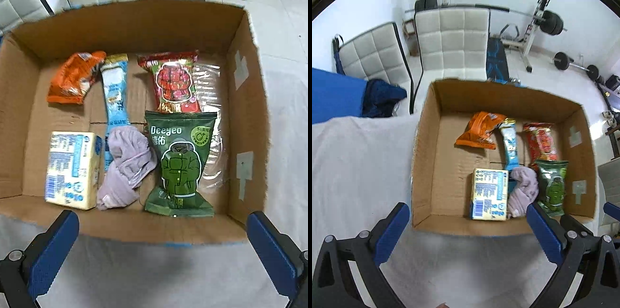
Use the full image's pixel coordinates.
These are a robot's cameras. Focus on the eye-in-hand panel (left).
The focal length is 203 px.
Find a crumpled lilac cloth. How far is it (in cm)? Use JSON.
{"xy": [127, 164], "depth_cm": 22.3}
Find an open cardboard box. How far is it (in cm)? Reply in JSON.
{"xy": [249, 95], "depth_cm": 19.8}
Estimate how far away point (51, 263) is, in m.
0.074
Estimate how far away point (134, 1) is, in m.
0.180
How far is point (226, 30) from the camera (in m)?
0.219
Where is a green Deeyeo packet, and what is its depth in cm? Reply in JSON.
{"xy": [180, 161], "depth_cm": 21.1}
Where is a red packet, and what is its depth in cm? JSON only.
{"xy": [175, 82], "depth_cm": 24.5}
